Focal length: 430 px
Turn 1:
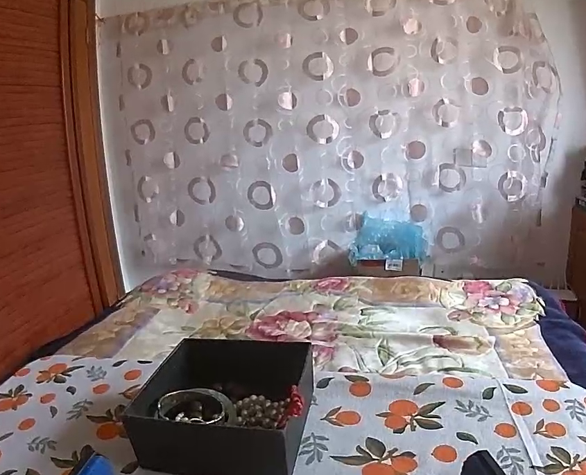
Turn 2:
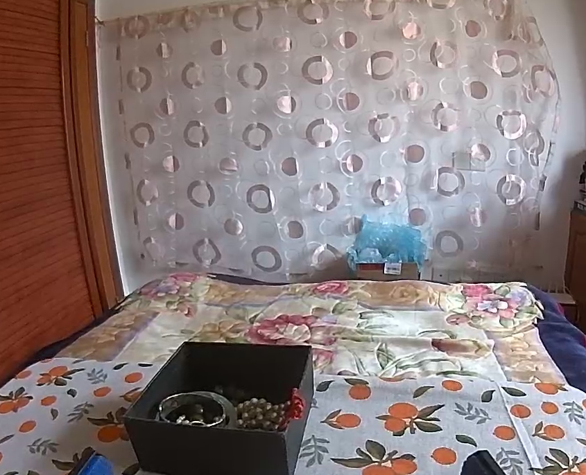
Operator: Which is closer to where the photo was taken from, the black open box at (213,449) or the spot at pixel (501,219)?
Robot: black open box at (213,449)
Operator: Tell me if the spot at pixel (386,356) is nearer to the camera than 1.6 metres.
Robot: yes
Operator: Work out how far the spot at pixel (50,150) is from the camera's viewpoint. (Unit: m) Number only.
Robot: 1.18
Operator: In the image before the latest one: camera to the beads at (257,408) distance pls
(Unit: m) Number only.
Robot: 0.33
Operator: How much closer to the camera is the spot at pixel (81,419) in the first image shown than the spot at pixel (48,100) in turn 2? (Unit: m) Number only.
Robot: 0.79
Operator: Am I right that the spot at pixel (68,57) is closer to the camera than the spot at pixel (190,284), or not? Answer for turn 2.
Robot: yes
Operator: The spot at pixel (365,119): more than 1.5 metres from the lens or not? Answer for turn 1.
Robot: yes
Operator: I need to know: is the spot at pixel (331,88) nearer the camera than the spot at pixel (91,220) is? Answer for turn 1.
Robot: no
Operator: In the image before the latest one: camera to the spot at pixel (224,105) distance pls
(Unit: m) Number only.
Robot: 2.14
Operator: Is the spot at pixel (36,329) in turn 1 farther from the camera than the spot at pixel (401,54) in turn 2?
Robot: no
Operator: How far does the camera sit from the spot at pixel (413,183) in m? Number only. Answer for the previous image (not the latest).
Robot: 2.09
